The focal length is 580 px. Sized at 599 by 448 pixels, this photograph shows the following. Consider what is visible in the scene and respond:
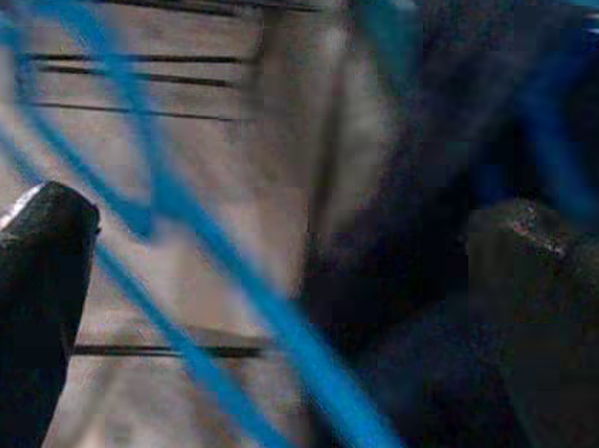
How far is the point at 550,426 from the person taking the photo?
0.278 feet

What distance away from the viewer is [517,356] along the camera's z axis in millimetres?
92

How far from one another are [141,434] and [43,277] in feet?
2.768

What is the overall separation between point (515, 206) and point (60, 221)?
2.86 inches

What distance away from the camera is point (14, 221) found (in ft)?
0.253

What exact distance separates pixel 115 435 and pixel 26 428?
0.838 meters

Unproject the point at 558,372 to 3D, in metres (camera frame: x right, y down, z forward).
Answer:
(0.034, 0.020, 0.081)

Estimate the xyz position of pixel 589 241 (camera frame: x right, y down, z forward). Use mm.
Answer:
(39, 2, 81)

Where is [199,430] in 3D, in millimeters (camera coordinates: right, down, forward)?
(-151, 308, 862)

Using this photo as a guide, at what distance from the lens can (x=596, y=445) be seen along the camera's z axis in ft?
0.246

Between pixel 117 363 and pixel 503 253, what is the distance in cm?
89.3

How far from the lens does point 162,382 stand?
0.901m

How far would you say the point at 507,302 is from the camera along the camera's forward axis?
94 millimetres

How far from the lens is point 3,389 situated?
2.51 inches

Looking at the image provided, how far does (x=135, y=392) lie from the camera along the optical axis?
87.8 centimetres

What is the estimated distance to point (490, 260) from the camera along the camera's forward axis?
0.325 ft
